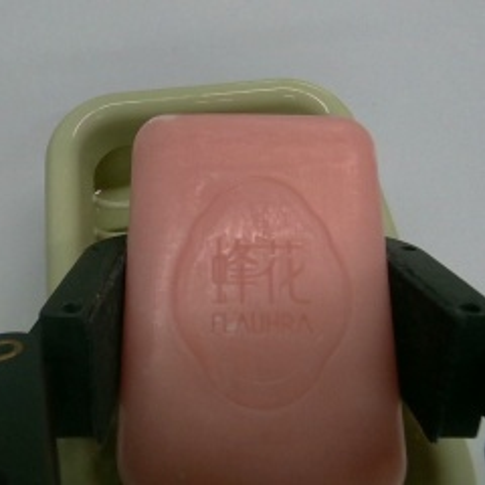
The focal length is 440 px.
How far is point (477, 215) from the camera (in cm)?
14.8
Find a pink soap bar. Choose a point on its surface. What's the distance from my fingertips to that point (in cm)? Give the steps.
Where the fingertips would meet: at (239, 271), depth ≈ 11.4 cm
Pink soap bar: at (259, 403), depth ≈ 7.4 cm
Ahead = object depth - fingertip depth = 7.4 - 11.4 = -4.0 cm
Right of the fingertips ≈ 0.0 cm
Down from the fingertips ≈ 2.0 cm
Straight-line distance = √(ahead² + right² + down²) = √((-4.0)² + 0.0² + 2.0²) = 4.5 cm
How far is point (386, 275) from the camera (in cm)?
8.4
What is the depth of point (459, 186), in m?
0.15
